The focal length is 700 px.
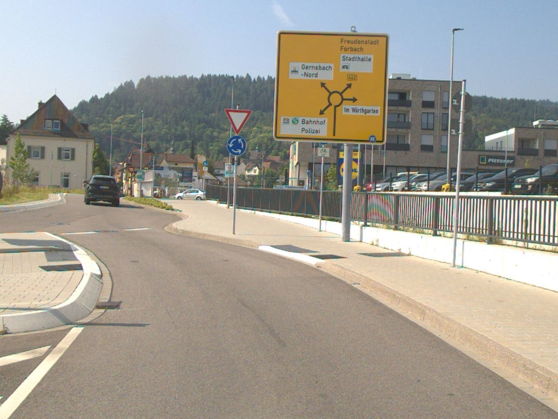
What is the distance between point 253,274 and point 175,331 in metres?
4.73

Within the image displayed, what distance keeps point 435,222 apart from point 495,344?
8.46 meters

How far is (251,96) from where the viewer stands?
63.4 ft

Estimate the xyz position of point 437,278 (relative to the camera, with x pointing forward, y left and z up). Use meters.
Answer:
(11.10, -2.50, -1.04)

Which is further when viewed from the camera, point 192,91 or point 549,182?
point 549,182

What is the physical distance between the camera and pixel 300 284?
11.1 meters

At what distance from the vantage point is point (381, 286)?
10.3 meters

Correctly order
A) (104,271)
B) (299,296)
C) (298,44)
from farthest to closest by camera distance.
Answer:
(298,44)
(104,271)
(299,296)

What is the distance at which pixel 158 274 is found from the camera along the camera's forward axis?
1196 centimetres

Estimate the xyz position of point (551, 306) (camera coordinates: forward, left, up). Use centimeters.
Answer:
(872, -338, -114)

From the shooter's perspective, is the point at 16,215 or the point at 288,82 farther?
the point at 16,215

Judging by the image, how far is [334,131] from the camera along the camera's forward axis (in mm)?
19300

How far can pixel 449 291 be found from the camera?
960 centimetres

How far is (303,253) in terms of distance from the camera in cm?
1578

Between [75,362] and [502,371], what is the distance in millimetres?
3680

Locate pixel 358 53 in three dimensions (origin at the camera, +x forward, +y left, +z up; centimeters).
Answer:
(1924, -218, 409)

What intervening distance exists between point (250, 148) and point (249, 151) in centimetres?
192

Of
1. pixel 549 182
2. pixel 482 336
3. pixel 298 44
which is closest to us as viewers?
pixel 482 336

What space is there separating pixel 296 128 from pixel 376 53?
2.94 meters

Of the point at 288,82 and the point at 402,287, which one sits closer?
the point at 402,287

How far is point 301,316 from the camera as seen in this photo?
334 inches

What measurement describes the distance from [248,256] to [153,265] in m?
2.68

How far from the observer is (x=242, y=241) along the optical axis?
753 inches
